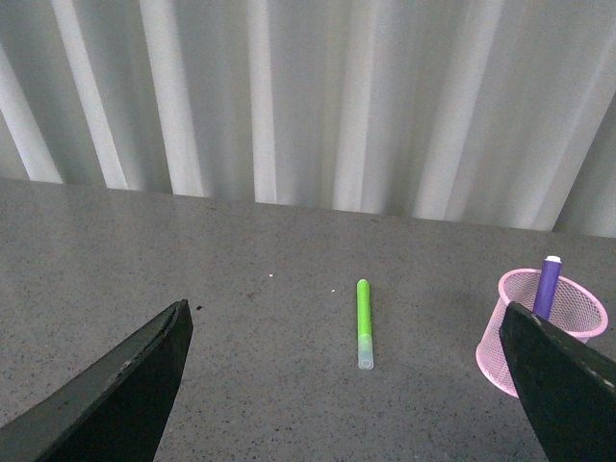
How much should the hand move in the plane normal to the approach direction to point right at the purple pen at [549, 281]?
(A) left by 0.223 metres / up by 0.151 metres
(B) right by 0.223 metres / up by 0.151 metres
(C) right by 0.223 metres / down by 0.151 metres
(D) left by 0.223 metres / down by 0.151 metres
(C)

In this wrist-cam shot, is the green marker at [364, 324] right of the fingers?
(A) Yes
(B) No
(A)

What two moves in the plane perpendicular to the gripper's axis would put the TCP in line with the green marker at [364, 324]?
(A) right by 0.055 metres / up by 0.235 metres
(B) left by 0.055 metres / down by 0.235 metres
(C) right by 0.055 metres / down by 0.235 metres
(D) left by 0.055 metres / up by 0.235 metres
(C)

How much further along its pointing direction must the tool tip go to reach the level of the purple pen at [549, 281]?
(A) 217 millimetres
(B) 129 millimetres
(A)

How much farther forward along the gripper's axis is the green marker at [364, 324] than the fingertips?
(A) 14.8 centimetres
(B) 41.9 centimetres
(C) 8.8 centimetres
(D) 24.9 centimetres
(D)

